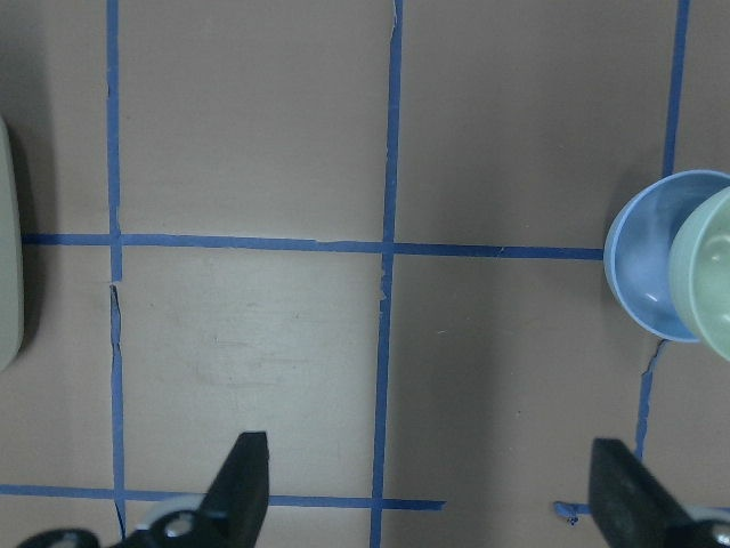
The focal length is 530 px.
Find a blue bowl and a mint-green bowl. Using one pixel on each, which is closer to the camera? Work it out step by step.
Blue bowl: pixel (642, 233), depth ≈ 45.8 cm
Mint-green bowl: pixel (703, 251), depth ≈ 40.1 cm
Comparison: 40.1 < 45.8
Closer to the camera: mint-green bowl
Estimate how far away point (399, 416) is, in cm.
48.6
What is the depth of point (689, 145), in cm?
45.6
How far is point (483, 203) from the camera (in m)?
0.463
